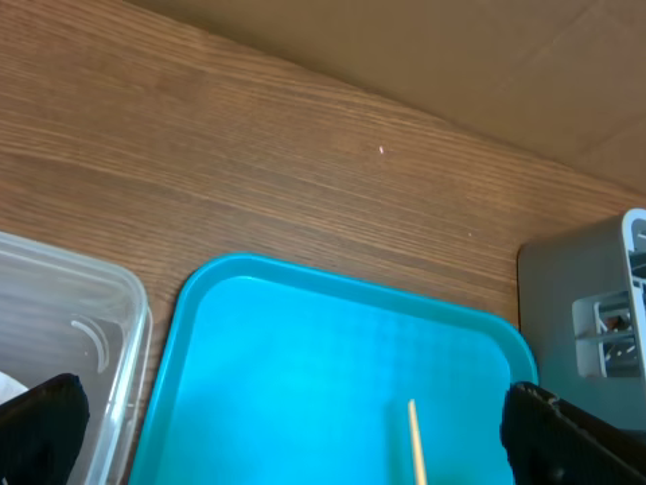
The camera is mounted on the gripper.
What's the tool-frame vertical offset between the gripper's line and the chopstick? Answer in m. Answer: down: 0.193
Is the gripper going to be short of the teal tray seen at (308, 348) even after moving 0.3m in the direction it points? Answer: no
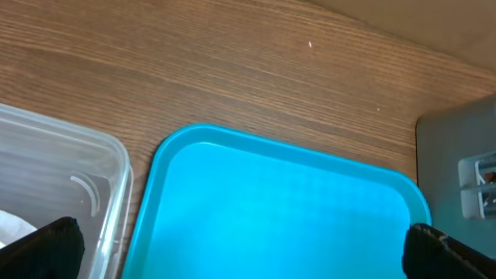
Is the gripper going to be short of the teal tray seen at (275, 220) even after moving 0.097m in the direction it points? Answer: yes
